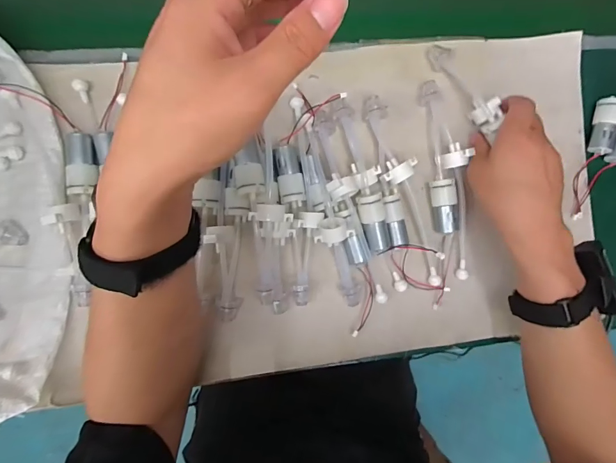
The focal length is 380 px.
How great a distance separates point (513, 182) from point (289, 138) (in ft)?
0.72

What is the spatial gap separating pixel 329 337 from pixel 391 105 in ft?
0.85

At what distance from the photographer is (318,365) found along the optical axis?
401mm

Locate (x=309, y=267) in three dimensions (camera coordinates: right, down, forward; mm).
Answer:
(2, 38, 404)

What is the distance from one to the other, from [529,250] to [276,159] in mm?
253

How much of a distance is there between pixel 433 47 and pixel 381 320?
0.30 m

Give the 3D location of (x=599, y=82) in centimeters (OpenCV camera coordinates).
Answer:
(34.4, -17.6, 43.6)

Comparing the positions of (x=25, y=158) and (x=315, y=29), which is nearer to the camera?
(x=315, y=29)

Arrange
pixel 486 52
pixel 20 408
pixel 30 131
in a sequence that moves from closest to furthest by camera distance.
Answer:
pixel 20 408
pixel 30 131
pixel 486 52

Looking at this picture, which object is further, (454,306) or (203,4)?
(454,306)

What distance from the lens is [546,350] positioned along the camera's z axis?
35.0 cm

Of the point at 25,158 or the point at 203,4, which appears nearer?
the point at 203,4

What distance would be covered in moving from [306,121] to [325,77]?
0.06 metres

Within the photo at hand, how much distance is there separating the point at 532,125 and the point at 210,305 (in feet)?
1.18

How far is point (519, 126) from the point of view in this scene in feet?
1.15

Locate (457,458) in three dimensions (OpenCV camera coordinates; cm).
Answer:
(52.0, 78.8, 131.3)

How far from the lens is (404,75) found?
1.339 ft

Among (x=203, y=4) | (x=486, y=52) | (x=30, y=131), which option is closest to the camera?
(x=203, y=4)

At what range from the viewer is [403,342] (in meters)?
0.41

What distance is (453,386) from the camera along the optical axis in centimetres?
136.8

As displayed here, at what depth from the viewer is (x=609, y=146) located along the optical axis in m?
0.42

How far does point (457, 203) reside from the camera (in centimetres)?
40.4

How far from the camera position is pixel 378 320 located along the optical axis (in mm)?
411
